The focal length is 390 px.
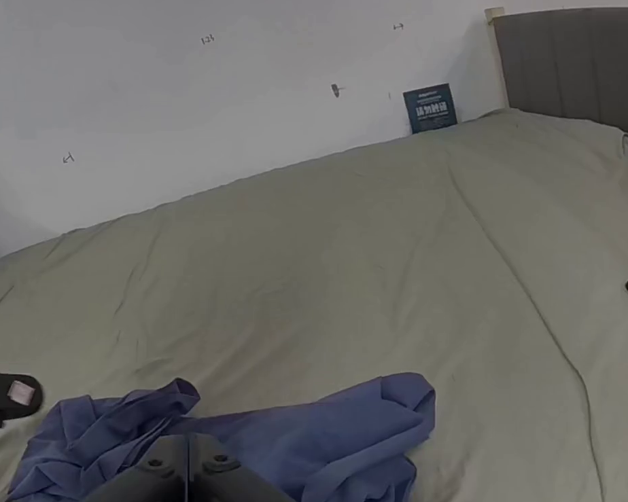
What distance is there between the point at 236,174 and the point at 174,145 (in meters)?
0.23

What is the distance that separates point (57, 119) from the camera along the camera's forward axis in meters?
1.12

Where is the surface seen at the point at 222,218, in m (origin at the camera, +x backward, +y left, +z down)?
(-0.880, 0.210, -0.077)

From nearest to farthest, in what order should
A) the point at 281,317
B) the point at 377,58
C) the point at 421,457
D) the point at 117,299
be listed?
the point at 421,457 < the point at 281,317 < the point at 117,299 < the point at 377,58

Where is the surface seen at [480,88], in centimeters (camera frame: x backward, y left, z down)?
(-125.8, -62.3, -55.8)

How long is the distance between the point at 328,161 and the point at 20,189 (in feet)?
3.88

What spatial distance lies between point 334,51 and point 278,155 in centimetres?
39.7

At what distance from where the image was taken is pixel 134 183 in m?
1.25

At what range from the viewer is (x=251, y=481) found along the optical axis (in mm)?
77

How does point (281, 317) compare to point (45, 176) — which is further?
point (45, 176)

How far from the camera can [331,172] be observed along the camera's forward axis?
989mm

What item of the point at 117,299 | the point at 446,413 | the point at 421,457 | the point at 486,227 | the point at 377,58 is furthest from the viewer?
the point at 377,58

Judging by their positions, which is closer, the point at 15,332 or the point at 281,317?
the point at 281,317

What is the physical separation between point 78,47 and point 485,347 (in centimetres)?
139.1

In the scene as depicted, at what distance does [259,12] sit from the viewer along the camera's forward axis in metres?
1.08

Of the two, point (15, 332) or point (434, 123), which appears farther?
point (434, 123)

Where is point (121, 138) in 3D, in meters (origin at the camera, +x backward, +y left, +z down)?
(-1.184, 0.643, -0.408)

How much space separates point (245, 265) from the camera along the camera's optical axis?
640 mm

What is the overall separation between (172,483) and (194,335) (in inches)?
17.26

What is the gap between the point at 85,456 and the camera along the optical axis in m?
0.26

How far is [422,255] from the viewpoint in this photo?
21.79 inches

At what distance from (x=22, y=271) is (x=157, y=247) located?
54.2 centimetres

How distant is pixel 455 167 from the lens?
32.02 inches
